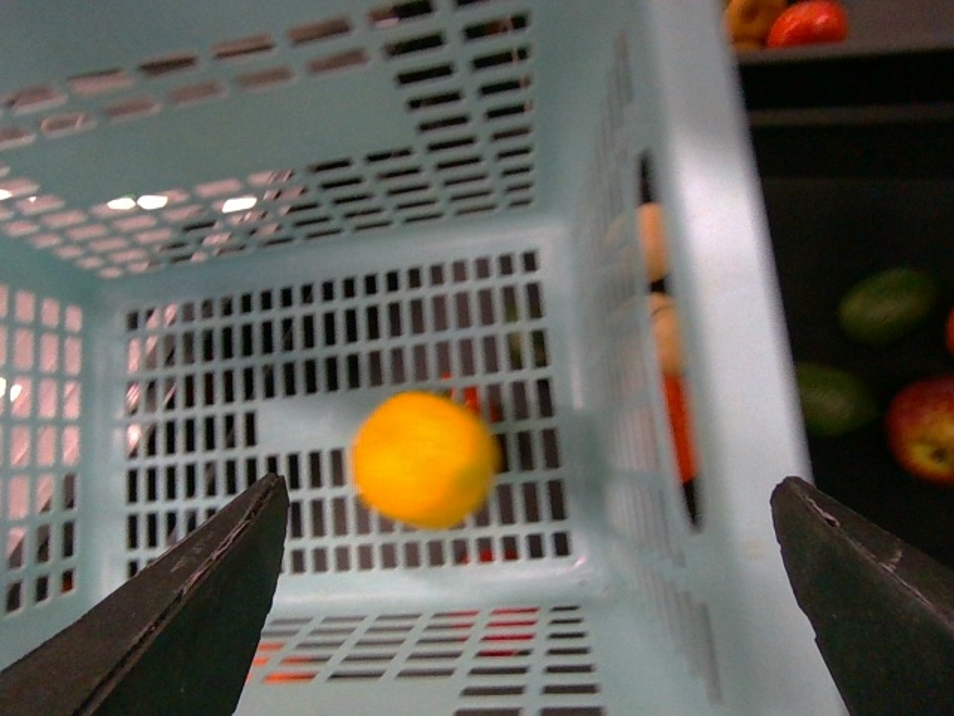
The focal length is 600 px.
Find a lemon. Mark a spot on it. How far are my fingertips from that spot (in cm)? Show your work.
Where the fingertips would meet: at (523, 498), depth ~ 10.0 cm
Lemon: at (425, 458), depth ~ 28.2 cm
Forward = object depth - fingertip depth = 28.2 - 10.0 = 18.2 cm
Right of the fingertips ~ -3.2 cm
Down from the fingertips ~ 2.2 cm
Straight-line distance = sqrt(forward**2 + right**2 + down**2) = sqrt(18.2**2 + (-3.2)**2 + 2.2**2) = 18.6 cm
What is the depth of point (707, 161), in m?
0.142
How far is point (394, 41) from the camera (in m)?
0.212
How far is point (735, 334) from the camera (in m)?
0.135
